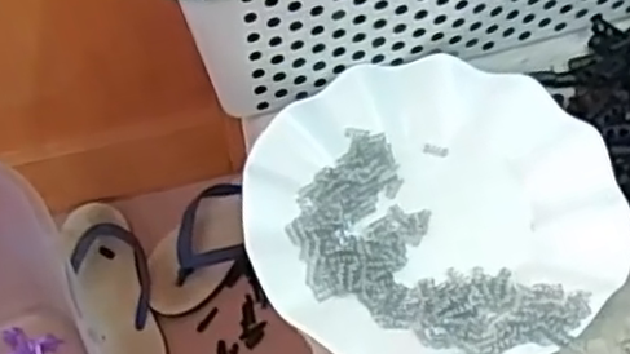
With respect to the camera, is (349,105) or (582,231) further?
(349,105)

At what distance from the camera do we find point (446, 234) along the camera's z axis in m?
0.446

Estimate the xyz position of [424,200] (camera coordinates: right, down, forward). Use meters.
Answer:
(0.058, 0.013, 0.457)

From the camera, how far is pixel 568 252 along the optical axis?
42.6cm

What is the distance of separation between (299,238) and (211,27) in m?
0.113

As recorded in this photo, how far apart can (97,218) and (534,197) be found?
68.5 cm

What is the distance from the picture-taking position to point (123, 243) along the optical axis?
3.302 ft

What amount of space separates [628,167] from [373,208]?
0.441ft

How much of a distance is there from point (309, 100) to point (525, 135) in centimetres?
11.7

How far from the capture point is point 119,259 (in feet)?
3.254

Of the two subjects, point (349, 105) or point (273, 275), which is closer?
point (273, 275)

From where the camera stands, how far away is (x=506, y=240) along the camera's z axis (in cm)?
44.0

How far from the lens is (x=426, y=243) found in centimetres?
44.2

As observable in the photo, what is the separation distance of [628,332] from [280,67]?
0.219m

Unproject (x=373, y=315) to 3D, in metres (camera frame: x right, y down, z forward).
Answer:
(0.027, 0.066, 0.411)

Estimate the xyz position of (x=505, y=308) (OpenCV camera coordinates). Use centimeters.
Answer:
(8.9, 6.2, 41.0)

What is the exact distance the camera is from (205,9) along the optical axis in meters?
0.423

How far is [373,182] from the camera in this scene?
1.517 feet

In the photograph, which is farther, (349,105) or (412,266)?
(349,105)

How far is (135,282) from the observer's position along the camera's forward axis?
0.978m

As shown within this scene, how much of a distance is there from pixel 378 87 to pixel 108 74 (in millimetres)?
448
